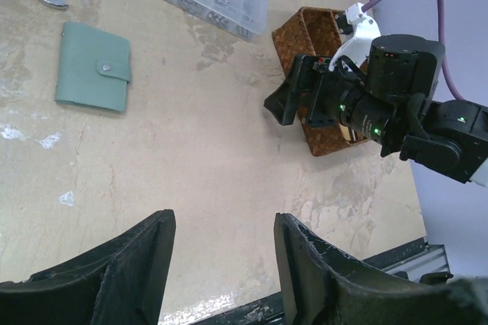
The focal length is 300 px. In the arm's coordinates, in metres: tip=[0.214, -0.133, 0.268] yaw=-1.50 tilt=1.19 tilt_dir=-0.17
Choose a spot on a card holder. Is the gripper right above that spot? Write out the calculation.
Card holder: at (93, 67)
Spot straight below the gripper: (121, 238)
Gap right in the image ≈ -0.062 m
Gap up in the image ≈ 0.204 m
Image right, in the arm's axes = (cos(yaw), sin(yaw)) = (cos(-1.50), sin(-1.50)) = (0.071, -0.997)
Image up, in the arm's axes = (-sin(yaw), cos(yaw)) = (0.997, 0.071)
Move = gap right * image right + gap up * image up = -0.062 * (0.071, -0.997) + 0.204 * (0.997, 0.071) = (0.199, 0.076) m
New position = tip + move = (0.214, -0.133) + (0.199, 0.076) = (0.413, -0.057) m
Length of the move = sqrt(0.199^2 + 0.076^2) = 0.213 m
Lined up (within 0.02 m)? 0.213 >= 0.02, so no
